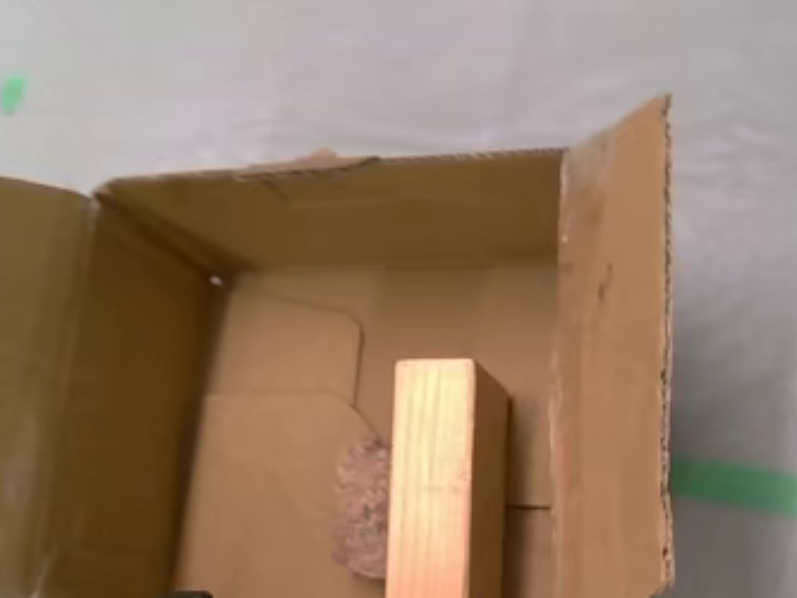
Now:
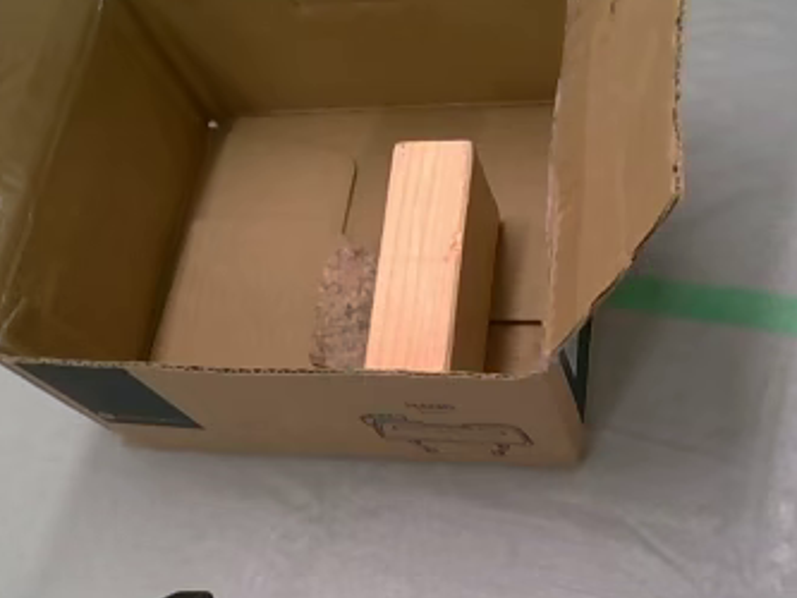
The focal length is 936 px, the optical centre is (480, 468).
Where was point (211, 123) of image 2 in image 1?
[215, 279]
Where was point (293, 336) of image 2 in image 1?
[315, 518]
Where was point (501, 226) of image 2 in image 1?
[510, 402]
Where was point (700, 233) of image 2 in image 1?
[711, 404]
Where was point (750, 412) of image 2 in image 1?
out of view
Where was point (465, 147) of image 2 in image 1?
[466, 366]
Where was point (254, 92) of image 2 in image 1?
[255, 257]
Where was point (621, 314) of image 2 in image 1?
hidden
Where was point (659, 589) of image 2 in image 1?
out of view
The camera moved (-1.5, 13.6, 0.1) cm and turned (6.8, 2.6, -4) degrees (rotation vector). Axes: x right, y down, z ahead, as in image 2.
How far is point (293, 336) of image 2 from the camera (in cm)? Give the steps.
Match in image 1: (315, 518)
Lens distortion: small
Without the rotation = (315, 518) rotated by (-6.8, -2.6, 4) degrees = (261, 618)
Shift in y = 618 - 336 = 282 px
Pixels from centre = 618 - 468 = 150 px
Depth = (focal length × move down - pixels from centre × move ahead) / shift = (936 × 13.6 - 150 × 0.1) / 282 = (12729.6 - 15) / 282 = 12714.6 / 282 = 45.1 cm
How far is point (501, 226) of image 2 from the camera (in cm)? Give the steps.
Match in image 1: (510, 402)
Lens distortion: small
Without the rotation = (510, 402) rotated by (-6.8, -2.6, 4) degrees = (468, 514)
Shift in y = 514 - 226 = 288 px
Pixels from centre = 514 - 468 = 46 px
Depth = (focal length × move down - pixels from centre × move ahead) / shift = (936 × 13.6 - 46 × 0.1) / 288 = (12729.6 - 4.6) / 288 = 12725 / 288 = 44.2 cm
